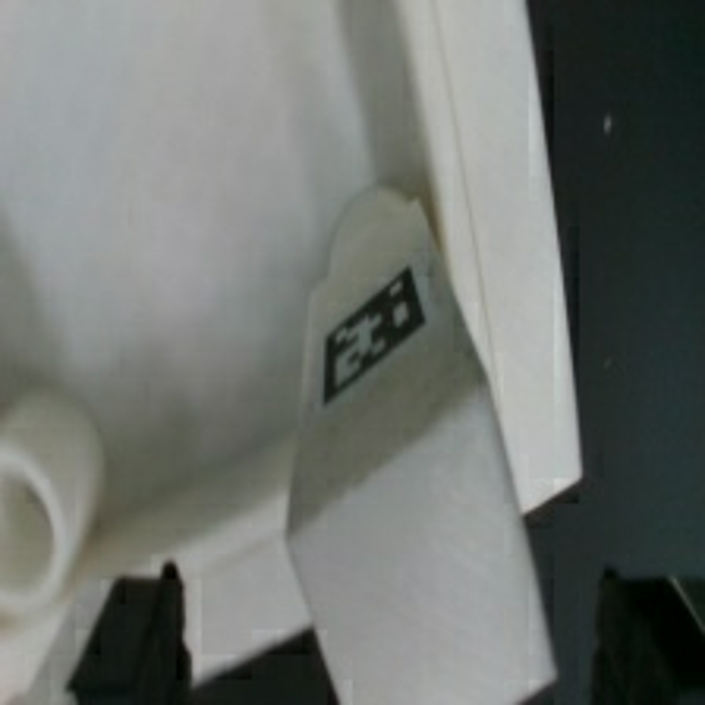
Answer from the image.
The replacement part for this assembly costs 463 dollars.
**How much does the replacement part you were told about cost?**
463 dollars

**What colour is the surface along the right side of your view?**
It is a very dark grey, almost black.

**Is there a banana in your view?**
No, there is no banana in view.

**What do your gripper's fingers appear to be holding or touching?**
Nothing, as far as I can see.

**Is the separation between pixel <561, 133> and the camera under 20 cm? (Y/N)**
Y

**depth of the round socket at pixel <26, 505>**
16 cm

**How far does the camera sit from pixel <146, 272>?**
15 cm

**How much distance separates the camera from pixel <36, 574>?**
15 cm

